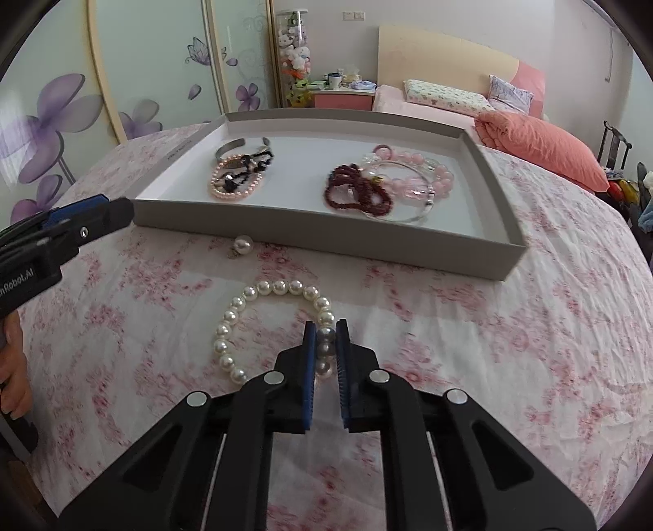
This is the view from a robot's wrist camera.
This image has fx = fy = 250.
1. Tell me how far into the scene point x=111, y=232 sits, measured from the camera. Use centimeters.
10.4
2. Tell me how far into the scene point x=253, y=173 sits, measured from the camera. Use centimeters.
22.5
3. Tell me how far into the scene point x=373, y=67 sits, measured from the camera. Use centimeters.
157.0
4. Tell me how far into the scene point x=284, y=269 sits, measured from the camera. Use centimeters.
15.8
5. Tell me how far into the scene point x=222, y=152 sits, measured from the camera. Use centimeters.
26.6
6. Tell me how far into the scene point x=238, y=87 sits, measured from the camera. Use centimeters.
132.5
